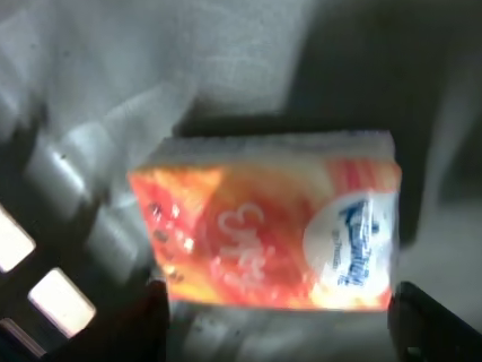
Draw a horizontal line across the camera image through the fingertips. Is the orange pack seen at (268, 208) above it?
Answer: Yes.
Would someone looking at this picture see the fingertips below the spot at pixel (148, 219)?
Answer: Yes.
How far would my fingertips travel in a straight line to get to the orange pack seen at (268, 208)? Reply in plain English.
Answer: Measured at the fingertips, my distance to the orange pack seen at (268, 208) is 2.6 centimeters.
